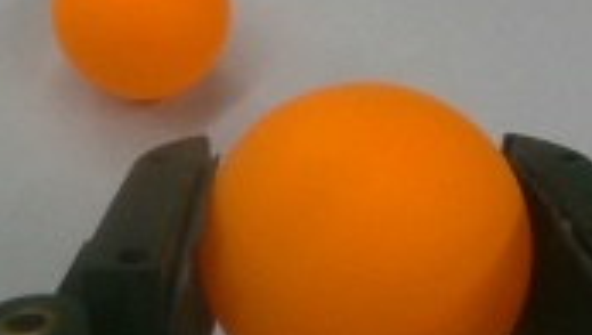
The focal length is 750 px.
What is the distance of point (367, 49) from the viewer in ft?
0.658

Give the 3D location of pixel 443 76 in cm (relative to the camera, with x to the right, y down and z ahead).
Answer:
(3.9, -2.5, 20.0)

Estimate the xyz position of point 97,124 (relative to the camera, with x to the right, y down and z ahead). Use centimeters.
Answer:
(-4.7, -1.0, 17.6)

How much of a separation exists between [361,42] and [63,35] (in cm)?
8.1

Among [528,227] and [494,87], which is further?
[494,87]

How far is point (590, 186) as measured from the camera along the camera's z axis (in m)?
0.076

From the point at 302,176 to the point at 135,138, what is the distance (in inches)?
4.32

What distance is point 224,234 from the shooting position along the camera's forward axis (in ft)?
0.251

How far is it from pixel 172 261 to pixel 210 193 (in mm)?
16

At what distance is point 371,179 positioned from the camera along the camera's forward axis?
0.071 metres

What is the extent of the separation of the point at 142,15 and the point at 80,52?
0.017 meters

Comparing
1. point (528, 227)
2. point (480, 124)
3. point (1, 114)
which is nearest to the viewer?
point (528, 227)

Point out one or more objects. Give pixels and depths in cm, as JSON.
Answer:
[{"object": "orange ball", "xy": [364, 244], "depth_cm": 6.9}]

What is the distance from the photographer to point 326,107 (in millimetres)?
77

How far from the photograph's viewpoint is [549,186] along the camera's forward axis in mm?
77

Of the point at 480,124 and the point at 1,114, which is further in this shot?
the point at 480,124

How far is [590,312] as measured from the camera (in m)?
0.066

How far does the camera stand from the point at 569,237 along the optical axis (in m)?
0.070
